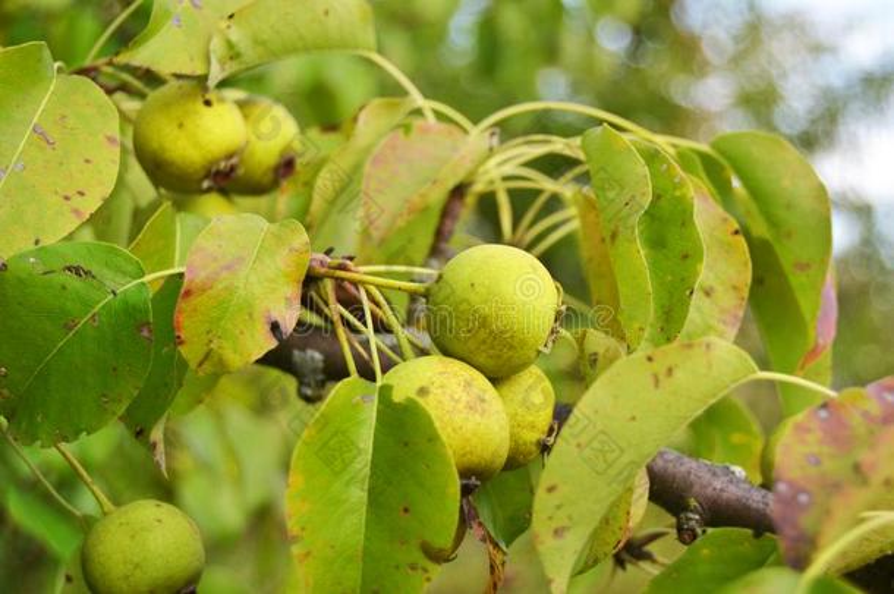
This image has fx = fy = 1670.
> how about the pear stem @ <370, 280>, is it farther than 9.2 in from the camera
yes
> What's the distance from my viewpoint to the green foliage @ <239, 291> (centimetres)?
The green foliage @ <239, 291> sits about 42.1 cm away.
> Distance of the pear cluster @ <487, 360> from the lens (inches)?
It's roughly 17.0 in from the lens.
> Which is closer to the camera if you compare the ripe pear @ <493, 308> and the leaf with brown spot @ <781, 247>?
The ripe pear is nearer.
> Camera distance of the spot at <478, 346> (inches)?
Somewhere near 16.9 in.
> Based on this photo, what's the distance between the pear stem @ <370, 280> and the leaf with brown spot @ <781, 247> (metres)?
Looks like 0.161 m.
